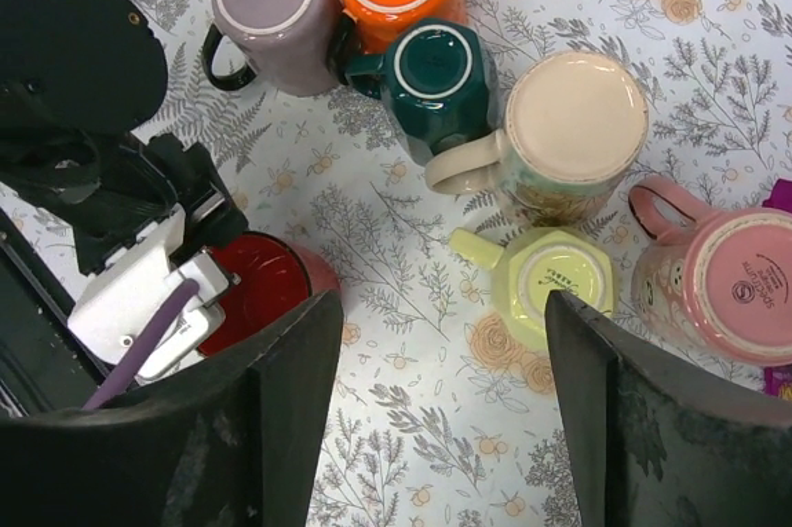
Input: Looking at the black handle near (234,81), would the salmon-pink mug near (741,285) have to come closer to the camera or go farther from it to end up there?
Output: farther
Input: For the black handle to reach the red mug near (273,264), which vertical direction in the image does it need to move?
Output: down
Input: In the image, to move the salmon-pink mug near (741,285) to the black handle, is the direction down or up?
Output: up
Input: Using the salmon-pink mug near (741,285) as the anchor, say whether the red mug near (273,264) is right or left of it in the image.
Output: left
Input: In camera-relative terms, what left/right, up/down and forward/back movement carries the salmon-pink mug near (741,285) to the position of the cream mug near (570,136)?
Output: left: 0.094 m / up: 0.078 m / back: 0.008 m
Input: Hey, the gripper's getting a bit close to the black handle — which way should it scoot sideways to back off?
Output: right
